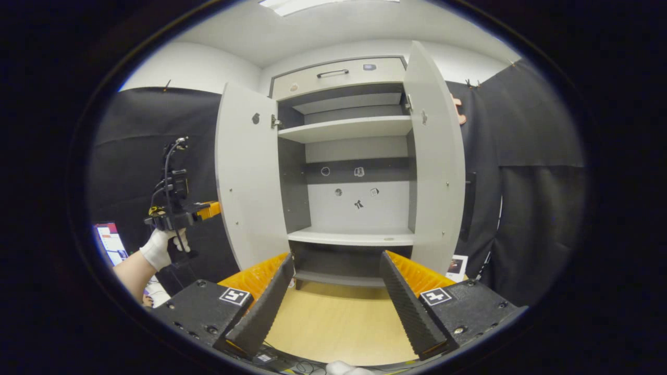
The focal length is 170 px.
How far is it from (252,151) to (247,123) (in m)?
0.100

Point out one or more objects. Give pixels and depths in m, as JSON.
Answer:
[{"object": "pale grey double-door shoe cabinet", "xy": [349, 151], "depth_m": 0.789}]

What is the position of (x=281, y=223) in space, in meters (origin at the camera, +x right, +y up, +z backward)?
(-0.207, -0.141, -0.613)

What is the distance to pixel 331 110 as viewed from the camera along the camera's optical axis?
73.5 cm

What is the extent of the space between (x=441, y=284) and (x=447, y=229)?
0.205 meters

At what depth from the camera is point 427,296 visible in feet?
0.212

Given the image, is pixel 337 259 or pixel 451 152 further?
pixel 337 259

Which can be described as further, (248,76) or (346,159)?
(248,76)

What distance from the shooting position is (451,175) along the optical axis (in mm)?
223

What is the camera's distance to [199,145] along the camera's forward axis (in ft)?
2.642

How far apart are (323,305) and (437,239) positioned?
2.207 ft

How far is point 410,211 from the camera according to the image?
70.2cm

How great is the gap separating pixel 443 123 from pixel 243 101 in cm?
51.5

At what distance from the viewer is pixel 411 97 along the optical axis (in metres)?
0.372

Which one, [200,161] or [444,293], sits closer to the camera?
[444,293]

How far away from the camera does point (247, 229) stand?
0.437 metres

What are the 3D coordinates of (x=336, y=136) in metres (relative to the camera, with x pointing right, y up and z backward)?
(0.009, 0.267, -0.676)

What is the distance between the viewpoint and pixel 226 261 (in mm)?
984
